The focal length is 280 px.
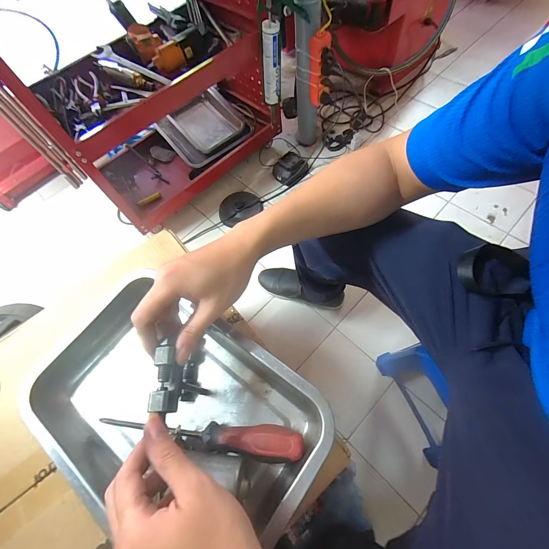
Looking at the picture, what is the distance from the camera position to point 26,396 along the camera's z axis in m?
0.306

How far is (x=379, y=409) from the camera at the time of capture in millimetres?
711

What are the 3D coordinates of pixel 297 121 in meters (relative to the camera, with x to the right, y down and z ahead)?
(0.089, -0.592, 1.097)

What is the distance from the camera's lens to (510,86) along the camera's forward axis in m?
0.221

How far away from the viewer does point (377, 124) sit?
1.086 meters

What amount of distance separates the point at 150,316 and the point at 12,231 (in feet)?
4.085

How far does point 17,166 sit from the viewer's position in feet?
3.531

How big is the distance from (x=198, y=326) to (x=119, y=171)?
0.984m

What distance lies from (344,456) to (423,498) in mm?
504

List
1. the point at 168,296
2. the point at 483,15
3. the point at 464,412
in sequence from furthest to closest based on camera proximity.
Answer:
1. the point at 483,15
2. the point at 464,412
3. the point at 168,296

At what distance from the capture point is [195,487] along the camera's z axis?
0.637 feet

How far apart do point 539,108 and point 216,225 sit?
870 millimetres

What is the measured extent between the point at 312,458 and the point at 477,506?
17.1 centimetres

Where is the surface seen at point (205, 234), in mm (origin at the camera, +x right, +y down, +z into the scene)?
(-242, -141, 995)

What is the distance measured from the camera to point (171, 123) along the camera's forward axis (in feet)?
3.394

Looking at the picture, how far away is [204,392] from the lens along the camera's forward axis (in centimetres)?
33.6

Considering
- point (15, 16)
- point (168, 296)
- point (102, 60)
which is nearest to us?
point (168, 296)

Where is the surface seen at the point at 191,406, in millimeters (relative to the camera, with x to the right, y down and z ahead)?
(-99, 158, 339)

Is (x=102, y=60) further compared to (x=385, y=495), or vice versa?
(x=102, y=60)

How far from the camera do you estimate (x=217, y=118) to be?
106.5cm

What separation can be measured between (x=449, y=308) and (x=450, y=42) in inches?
54.73

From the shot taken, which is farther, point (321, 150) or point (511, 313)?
point (321, 150)

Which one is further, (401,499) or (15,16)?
(15,16)
